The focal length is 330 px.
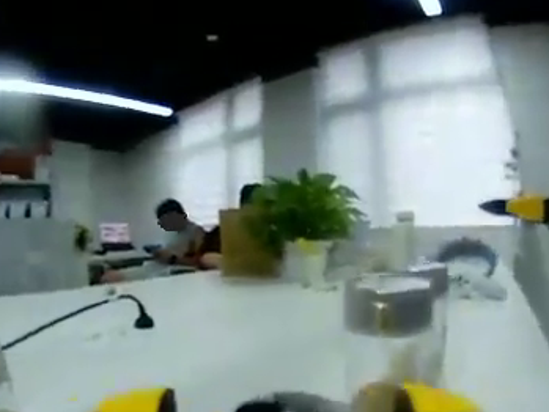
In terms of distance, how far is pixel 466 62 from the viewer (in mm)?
2117

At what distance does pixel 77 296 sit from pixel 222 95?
11.581 ft

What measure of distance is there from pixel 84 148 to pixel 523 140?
5737 mm

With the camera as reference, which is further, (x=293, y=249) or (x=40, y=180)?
(x=40, y=180)

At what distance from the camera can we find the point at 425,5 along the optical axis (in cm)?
184.0

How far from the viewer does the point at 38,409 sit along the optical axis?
19.6 centimetres

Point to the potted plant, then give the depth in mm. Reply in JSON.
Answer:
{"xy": [305, 211], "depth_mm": 1027}

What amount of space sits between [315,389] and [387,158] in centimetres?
251.8

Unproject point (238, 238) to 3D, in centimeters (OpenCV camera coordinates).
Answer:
(-13.1, 11.5, 117.2)

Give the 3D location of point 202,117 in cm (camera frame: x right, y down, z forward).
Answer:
(-95.0, -118.4, 414.8)

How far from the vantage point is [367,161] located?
2.68 m

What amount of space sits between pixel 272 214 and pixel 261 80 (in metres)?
2.83

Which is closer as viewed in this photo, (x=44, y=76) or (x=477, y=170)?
(x=477, y=170)

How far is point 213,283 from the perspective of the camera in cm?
102.4

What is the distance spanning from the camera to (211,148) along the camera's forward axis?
3.98m

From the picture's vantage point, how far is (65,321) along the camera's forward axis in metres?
0.51

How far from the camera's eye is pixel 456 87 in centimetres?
218.1

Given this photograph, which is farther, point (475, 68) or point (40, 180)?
point (40, 180)
